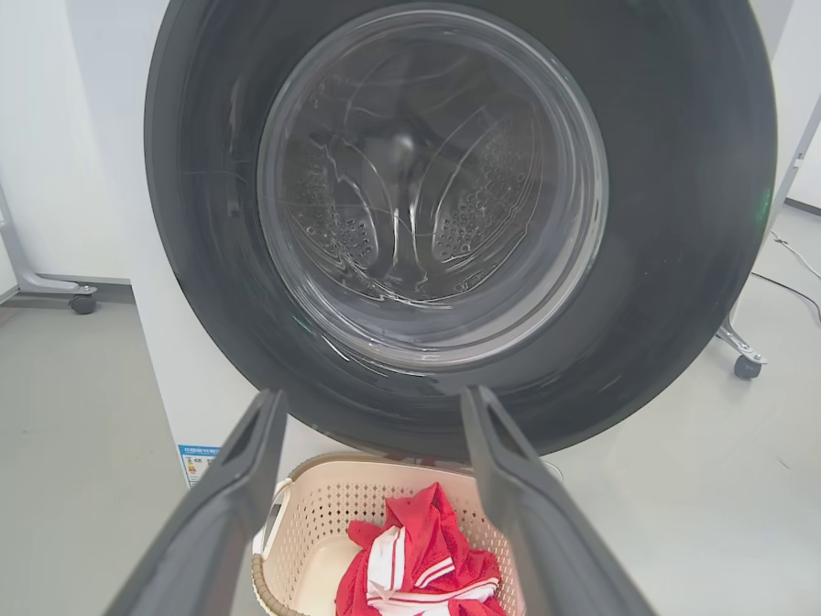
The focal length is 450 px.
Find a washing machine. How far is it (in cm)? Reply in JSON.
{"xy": [442, 186], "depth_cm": 43.2}
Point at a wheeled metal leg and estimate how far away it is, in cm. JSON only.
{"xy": [747, 368], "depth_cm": 97.0}
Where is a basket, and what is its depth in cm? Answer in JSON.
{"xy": [335, 491], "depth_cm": 55.7}
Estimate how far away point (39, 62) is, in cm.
87.7
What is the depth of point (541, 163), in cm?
39.6
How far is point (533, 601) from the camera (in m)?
0.065
